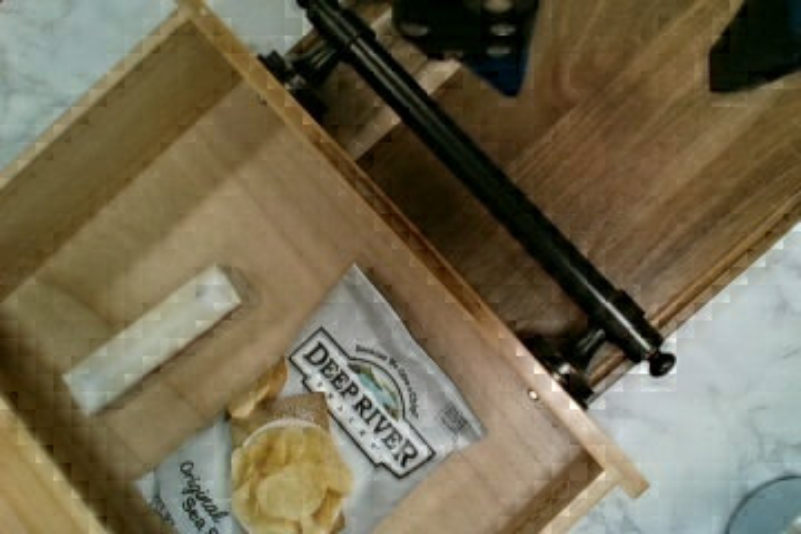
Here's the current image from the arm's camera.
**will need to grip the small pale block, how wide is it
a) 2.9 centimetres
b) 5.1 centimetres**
a

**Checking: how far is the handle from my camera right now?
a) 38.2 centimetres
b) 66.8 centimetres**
a

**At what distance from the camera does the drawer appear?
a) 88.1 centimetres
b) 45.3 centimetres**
b

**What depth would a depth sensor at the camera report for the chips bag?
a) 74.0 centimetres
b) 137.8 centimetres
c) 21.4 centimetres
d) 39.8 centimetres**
d

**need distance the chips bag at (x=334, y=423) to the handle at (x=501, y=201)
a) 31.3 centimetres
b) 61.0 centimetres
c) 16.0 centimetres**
c

